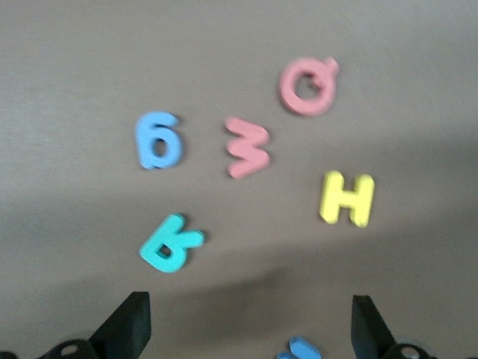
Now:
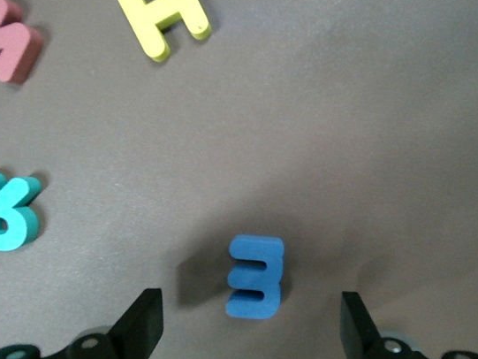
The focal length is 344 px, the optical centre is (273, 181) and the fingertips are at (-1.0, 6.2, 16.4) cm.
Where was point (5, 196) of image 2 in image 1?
[182, 239]
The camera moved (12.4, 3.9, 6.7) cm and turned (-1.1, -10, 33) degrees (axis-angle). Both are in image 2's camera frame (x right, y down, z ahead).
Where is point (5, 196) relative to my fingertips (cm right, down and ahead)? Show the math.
In image 1: (182, 239)
Lens distortion: small
Without the rotation = (182, 239) rotated by (1.1, 10, -33) degrees = (284, 254)
Shift in x = 284 − 5 = 279 px
Pixels from centre = 284 − 273 = 11 px
Depth = (focal length × move right − pixels from centre × move ahead) ÷ shift = (344 × 12.4 − 11 × 6.7) ÷ 279 = (4265.6 − 73.7) ÷ 279 = 4191.9 ÷ 279 = 15.0 cm
Right of the camera = (x − centre x) × depth ÷ focal length = (5 − 273) × 15.0 ÷ 344 = -11.7 cm
Down from the camera = (y − centre y) × depth ÷ focal length = (196 − 181) × 15.0 ÷ 344 = 0.7 cm
From the fingertips = (right, down, depth) − fingertips = (-11.7, 0.7, 15.0) − (-1.0, 6.2, 16.4) = (-10.7, -5.5, -1.4) cm
Between the fingers? no
